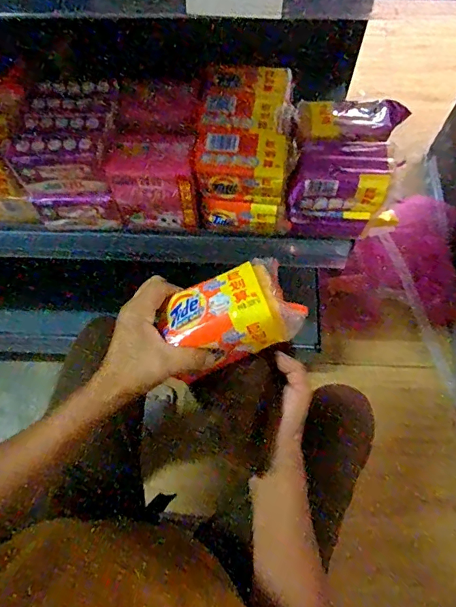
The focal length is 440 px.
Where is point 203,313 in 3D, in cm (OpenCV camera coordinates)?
(-2.2, 0.9, 38.4)

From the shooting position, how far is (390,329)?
3.318 ft

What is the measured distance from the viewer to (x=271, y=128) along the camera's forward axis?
0.54 m

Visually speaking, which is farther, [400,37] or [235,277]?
[400,37]

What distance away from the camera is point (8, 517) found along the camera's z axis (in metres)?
0.37

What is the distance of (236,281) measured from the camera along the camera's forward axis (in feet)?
1.30

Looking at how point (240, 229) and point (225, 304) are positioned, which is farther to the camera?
point (240, 229)

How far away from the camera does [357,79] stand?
1.36 m

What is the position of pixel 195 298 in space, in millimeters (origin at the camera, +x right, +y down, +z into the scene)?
(-30, -4, 393)

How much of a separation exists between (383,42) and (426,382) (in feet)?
3.38

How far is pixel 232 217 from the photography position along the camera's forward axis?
1.936 feet

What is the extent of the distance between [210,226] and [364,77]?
105.6 cm

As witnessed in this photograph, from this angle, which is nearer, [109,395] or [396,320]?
[109,395]

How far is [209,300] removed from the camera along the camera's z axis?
0.39m

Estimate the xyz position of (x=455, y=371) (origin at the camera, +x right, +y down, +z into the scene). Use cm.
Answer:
(50.9, 15.3, 97.5)

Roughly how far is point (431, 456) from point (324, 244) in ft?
1.91

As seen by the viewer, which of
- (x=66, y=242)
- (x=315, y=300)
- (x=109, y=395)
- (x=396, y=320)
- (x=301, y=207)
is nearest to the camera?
(x=109, y=395)

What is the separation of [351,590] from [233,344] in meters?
0.59

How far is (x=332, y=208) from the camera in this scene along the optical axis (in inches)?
22.15

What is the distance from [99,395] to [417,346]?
0.79m

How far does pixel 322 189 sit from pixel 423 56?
1085 mm

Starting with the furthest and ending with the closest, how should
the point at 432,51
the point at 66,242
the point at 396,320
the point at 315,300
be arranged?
the point at 432,51
the point at 396,320
the point at 315,300
the point at 66,242

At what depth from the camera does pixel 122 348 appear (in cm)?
38.1
